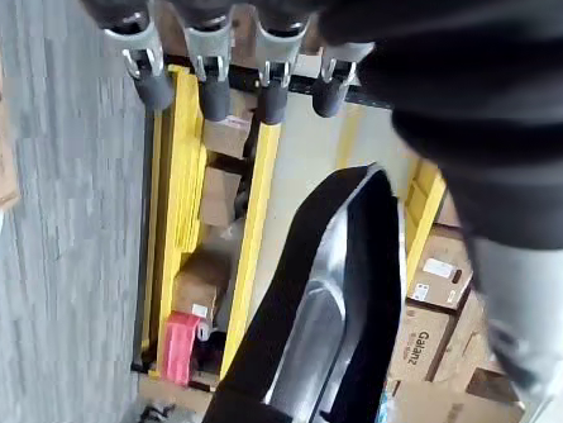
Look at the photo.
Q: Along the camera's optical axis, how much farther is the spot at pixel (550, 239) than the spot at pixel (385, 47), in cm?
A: 3
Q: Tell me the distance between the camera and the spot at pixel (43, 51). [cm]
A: 87
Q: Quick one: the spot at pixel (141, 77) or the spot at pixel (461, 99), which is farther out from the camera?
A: spot at pixel (141, 77)
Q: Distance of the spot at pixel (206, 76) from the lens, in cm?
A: 18
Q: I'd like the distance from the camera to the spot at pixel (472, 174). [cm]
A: 10
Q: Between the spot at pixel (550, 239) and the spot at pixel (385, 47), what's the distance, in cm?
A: 7
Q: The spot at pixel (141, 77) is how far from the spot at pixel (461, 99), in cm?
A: 13
